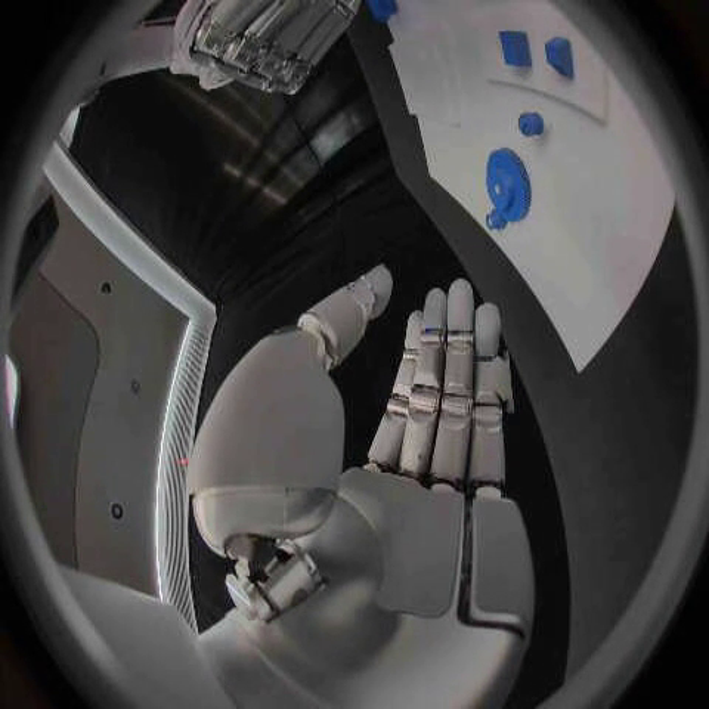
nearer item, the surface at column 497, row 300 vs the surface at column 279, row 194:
the surface at column 497, row 300
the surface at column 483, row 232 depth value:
23.7 cm
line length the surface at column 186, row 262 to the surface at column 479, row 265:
222.1 cm
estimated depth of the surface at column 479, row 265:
30.1 cm
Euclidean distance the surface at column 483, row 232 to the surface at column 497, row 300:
9.5 cm
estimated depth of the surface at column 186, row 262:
143.0 cm
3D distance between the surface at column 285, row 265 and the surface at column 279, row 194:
41.2 cm
